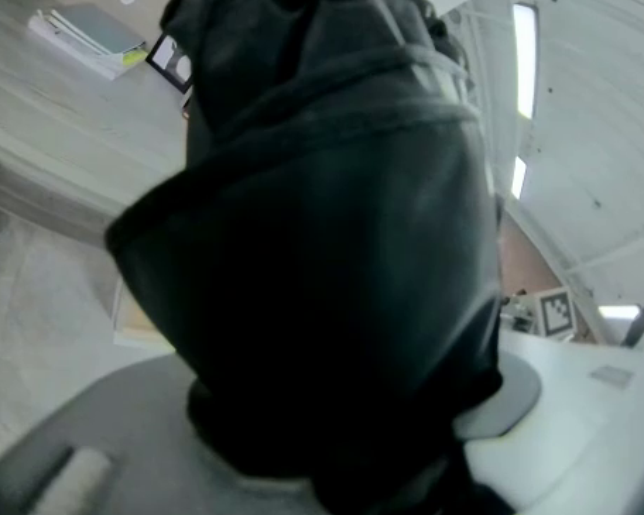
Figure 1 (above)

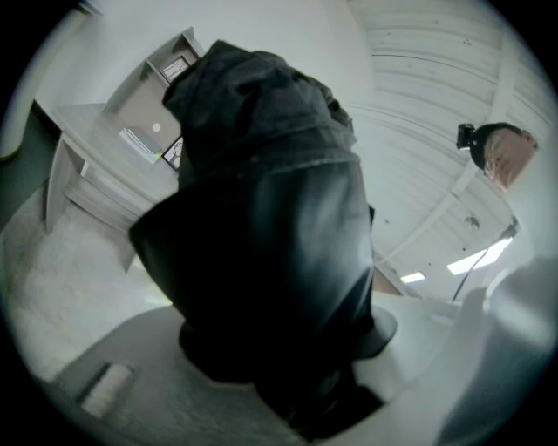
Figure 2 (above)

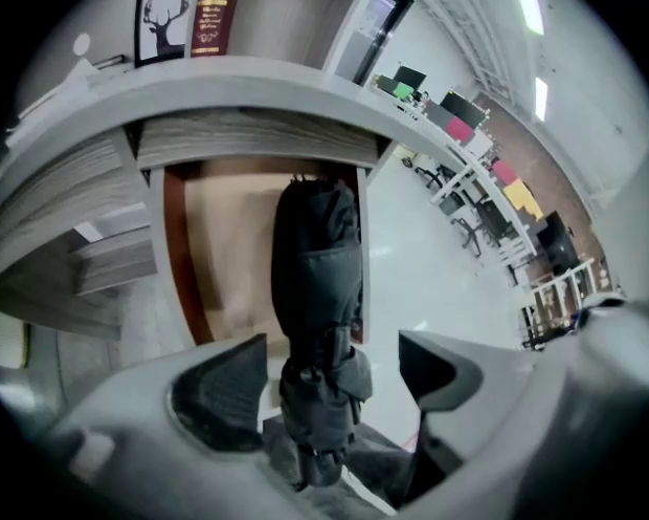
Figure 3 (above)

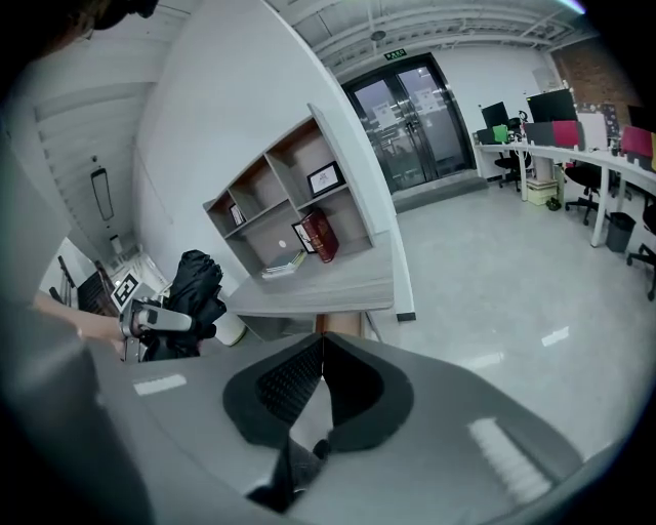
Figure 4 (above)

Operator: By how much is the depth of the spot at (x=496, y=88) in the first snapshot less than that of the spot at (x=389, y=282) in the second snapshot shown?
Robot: 1.6m
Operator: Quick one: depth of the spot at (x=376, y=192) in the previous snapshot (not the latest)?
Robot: 1.4m
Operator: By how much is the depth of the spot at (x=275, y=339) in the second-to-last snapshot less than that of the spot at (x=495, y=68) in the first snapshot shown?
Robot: 1.3m
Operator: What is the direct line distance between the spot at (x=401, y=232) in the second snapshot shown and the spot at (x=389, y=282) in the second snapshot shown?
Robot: 2.4m
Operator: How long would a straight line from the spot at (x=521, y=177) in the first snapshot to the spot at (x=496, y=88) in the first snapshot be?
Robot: 1.5m
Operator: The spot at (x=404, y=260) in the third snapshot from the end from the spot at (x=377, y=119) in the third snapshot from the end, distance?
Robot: 3.2m
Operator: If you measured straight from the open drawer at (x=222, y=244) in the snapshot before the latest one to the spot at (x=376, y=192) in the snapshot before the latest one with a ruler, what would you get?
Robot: 1.6m
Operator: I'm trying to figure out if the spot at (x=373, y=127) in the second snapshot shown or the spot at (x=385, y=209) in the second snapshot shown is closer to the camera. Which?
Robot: the spot at (x=373, y=127) in the second snapshot shown
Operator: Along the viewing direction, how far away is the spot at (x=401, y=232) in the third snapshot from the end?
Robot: 2.2m
